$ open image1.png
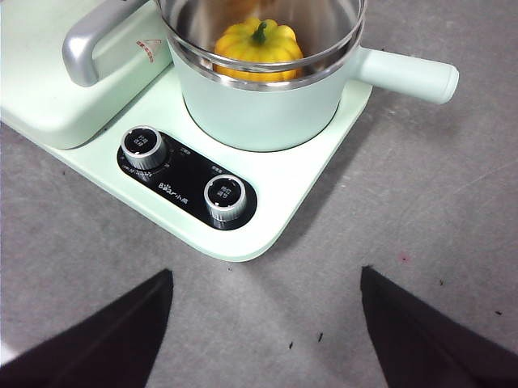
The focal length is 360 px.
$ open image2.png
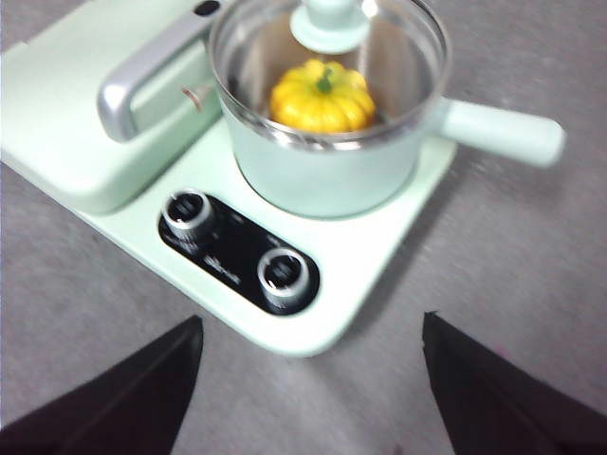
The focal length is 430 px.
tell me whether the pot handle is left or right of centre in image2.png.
right
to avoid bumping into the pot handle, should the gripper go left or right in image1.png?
left
